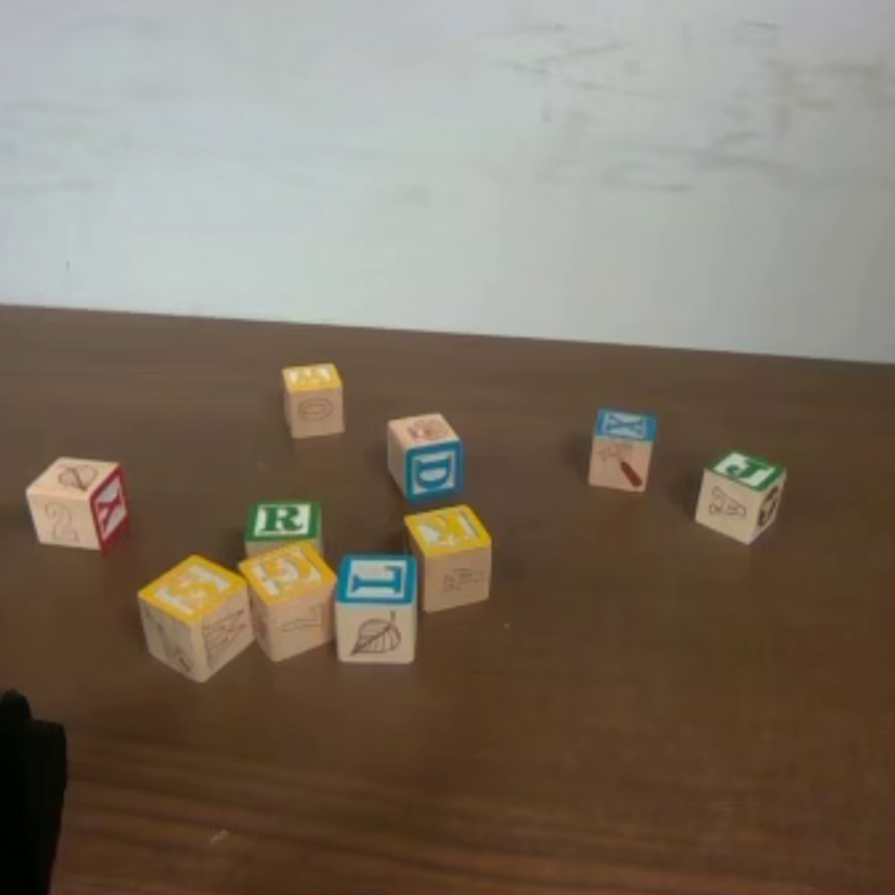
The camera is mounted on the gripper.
How wide is the blue-faced cube seen at <378, 577>, for grasping purposes? Report lengths in millimetres.

Approx. 30 mm

Please compute the straight-line distance between the yellow block seen at <195, 588> and the blue-faced cube seen at <378, 577>. Report lengths in millimetres.

Approx. 70 mm

How far into the scene is the yellow block seen at <195, 588>, counting from the camera? Report lengths in millimetres.

Approx. 332 mm

